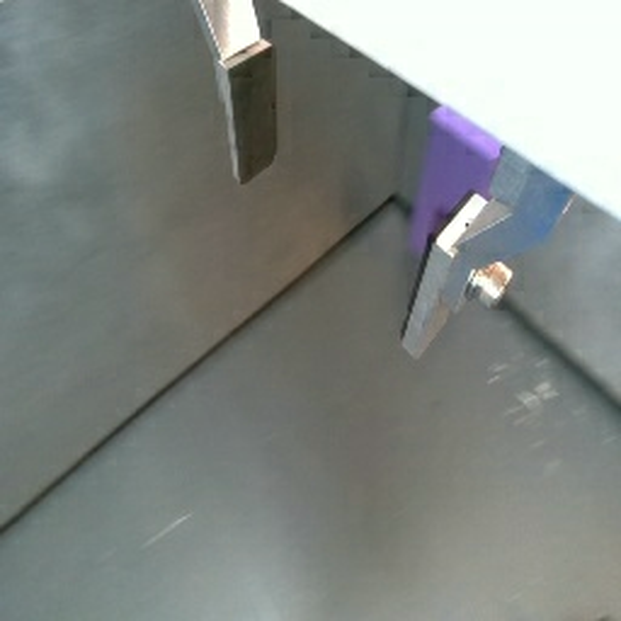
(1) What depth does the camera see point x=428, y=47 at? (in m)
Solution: 0.072 m.
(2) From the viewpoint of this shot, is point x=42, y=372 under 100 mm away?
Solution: No.
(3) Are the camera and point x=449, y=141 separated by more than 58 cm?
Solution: No.
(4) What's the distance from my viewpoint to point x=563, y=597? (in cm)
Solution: 22.0 cm.
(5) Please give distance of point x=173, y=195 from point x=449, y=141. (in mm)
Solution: 199 mm.
